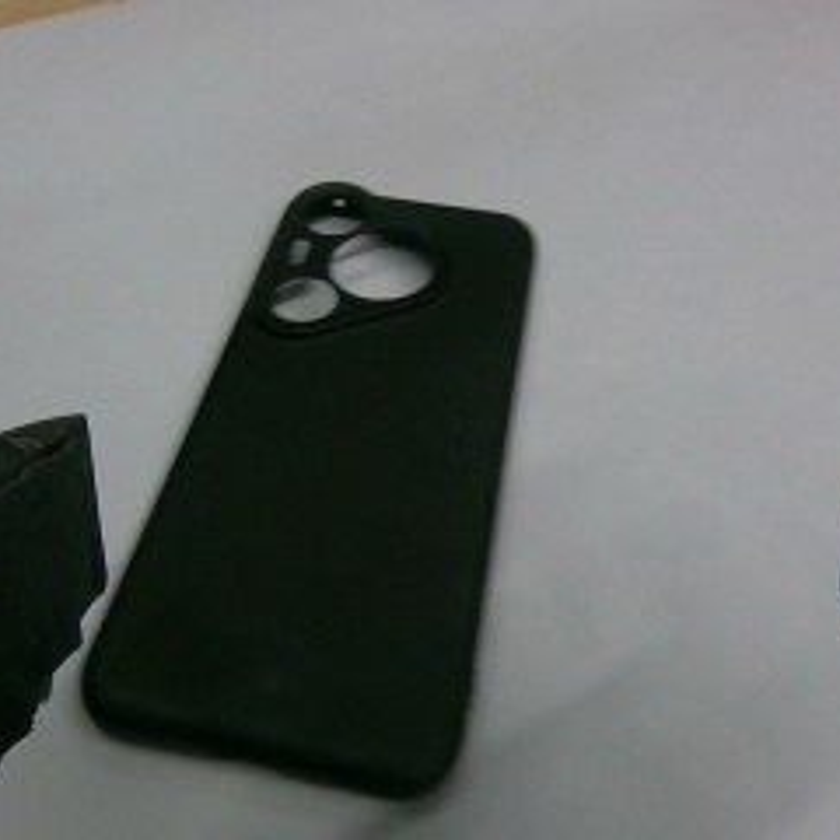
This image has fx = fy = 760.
Does a 10cm opening suffice to grasp the black case across its width? Return a boolean. True
Find the distance between the black case and the camera. Measure in cm. Tell me briefly. 17.6cm or so.
